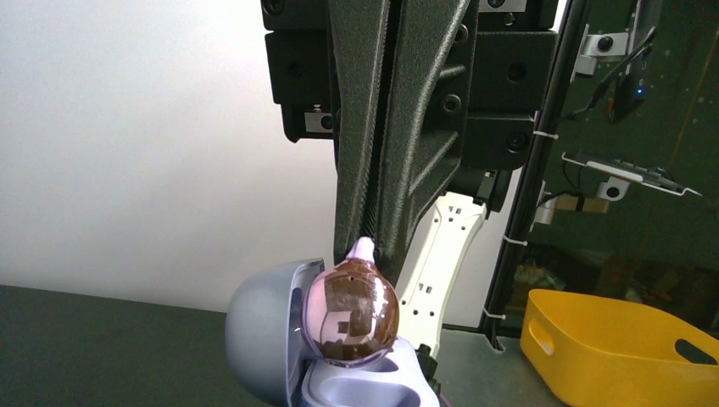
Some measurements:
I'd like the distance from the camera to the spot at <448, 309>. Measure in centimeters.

75.7 cm

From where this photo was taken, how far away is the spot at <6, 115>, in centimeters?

59.8 cm

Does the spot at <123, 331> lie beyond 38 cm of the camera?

yes

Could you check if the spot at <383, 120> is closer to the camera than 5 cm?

no

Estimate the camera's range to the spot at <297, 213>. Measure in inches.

26.1 in

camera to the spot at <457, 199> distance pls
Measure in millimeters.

464 mm

